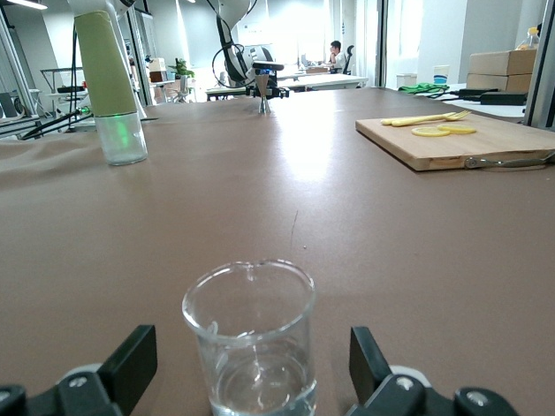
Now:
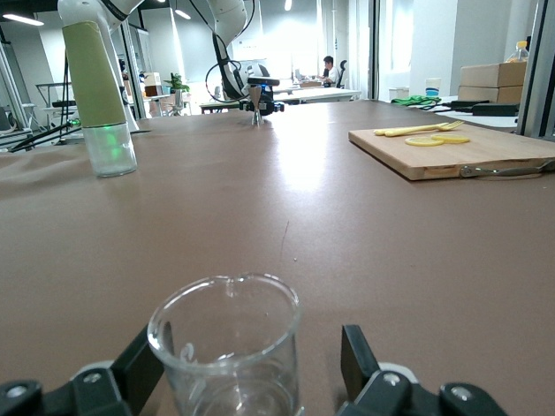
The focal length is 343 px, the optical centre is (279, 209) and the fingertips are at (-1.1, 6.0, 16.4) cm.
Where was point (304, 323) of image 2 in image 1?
[315, 306]
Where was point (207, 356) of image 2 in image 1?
[230, 332]
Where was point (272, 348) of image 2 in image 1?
[289, 326]
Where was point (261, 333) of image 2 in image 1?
[278, 313]
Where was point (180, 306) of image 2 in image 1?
[207, 288]
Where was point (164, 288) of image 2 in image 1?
[181, 274]
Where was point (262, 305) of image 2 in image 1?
[279, 288]
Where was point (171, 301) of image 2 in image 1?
[200, 283]
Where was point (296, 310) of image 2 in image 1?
[311, 293]
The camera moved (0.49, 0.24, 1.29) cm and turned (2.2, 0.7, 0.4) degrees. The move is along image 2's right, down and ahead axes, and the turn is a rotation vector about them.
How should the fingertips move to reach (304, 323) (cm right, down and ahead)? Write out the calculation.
In image 1: (315, 306)
Lens distortion: small
Corrected for the turn = (315, 306) rotated by (-2.2, -0.7, -0.4) degrees = (312, 320)
Parallax in x = 312 - 304 = 8 px, too small to triangulate
Depth by eye: about 18.9 cm
Right of the camera = (x - centre x) * depth / focal length = (304 - 279) * 18.9 / 343 = 1.4 cm
Down from the camera = (y - centre y) * depth / focal length = (323 - 209) * 18.9 / 343 = 6.3 cm
Offset = (right, down, depth) - fingertips = (1.4, 6.3, 18.9) - (-1.1, 6.0, 16.4) = (2.5, 0.3, 2.5) cm
Would closing now pinch that exact spot? no
